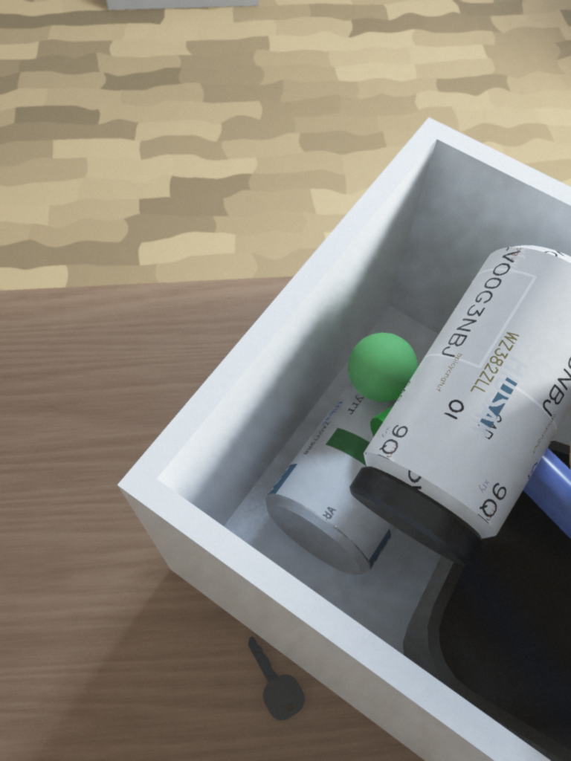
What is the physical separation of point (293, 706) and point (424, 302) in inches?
11.01

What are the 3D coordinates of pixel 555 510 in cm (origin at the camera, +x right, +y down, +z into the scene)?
(13.7, 6.6, 35.2)

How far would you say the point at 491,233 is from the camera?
0.407 meters

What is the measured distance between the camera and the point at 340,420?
1.353 feet

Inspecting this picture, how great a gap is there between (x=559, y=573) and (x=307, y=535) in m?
0.165

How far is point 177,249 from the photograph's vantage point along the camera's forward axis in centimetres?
136.2

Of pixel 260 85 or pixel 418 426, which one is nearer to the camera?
pixel 418 426

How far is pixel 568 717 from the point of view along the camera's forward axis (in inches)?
15.73

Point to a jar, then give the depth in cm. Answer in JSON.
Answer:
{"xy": [477, 407], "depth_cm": 31.0}

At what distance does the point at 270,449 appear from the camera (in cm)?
44.3

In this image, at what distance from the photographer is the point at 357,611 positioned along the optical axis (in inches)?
16.79

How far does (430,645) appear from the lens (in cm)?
35.0

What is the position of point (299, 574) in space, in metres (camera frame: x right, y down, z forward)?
(0.009, 0.122, 0.436)

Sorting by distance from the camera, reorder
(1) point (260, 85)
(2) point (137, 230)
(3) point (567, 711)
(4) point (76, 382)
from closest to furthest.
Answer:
1. (3) point (567, 711)
2. (4) point (76, 382)
3. (2) point (137, 230)
4. (1) point (260, 85)

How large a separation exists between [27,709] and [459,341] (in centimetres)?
32.1

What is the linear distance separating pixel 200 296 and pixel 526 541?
0.289 metres

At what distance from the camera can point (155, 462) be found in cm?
29.2

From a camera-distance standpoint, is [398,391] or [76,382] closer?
[398,391]
